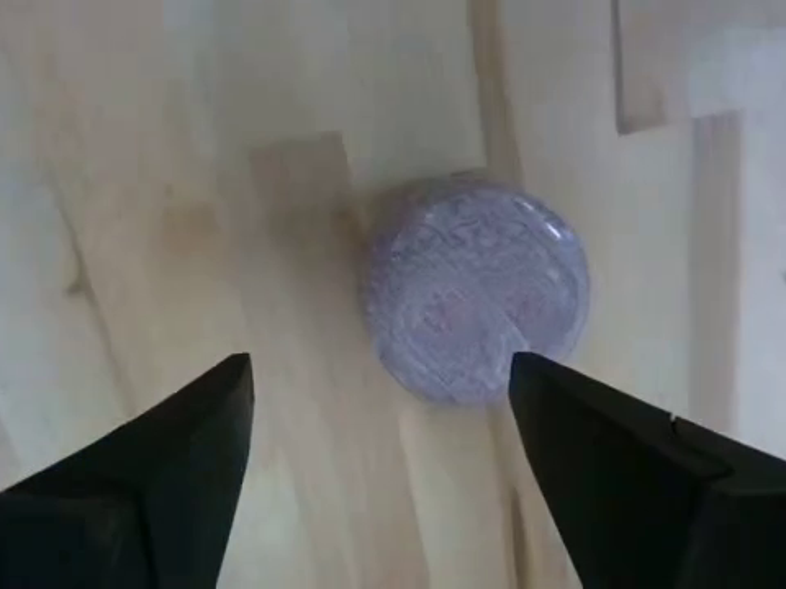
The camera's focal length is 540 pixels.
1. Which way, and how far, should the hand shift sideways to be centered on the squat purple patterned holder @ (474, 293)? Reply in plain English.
About 2.4cm right.
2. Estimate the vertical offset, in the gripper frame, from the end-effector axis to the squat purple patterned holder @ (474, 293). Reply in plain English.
Roughly 0.6cm up.
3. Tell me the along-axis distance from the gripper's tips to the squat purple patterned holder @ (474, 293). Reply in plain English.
3.6cm ahead.
